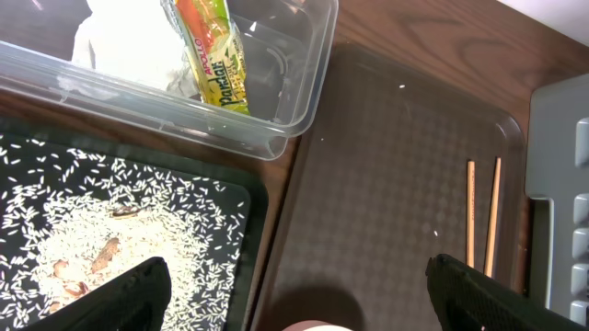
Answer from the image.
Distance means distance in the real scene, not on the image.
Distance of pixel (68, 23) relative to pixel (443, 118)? roughly 417 millimeters
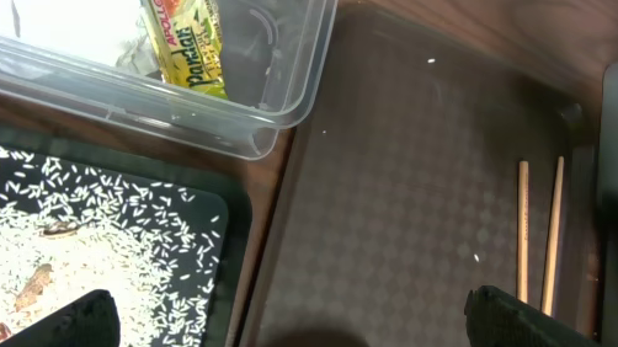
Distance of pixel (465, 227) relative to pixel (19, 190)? roughly 349 millimeters
